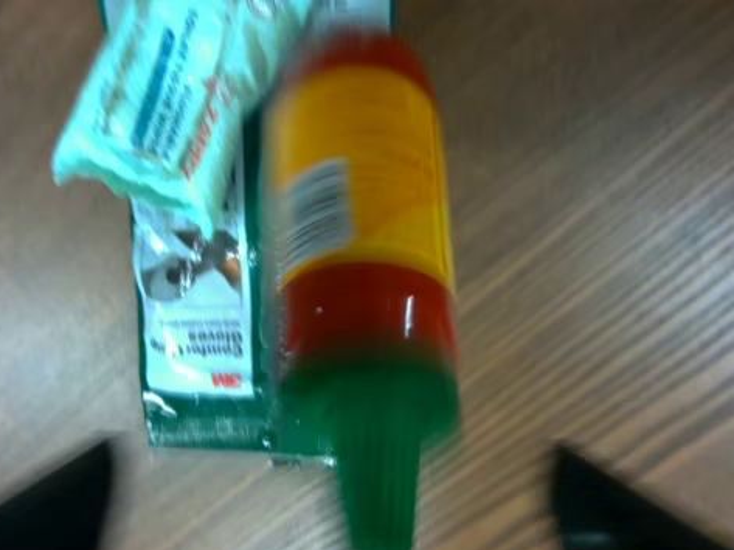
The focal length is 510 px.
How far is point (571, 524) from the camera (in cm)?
8.0
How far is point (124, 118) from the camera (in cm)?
21.3
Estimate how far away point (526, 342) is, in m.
0.256
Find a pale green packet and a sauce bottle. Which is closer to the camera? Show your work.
Pale green packet: at (183, 72), depth: about 20.7 cm
Sauce bottle: at (353, 123), depth: about 16.0 cm
Compare the depths: 16.0 < 20.7
Answer: sauce bottle
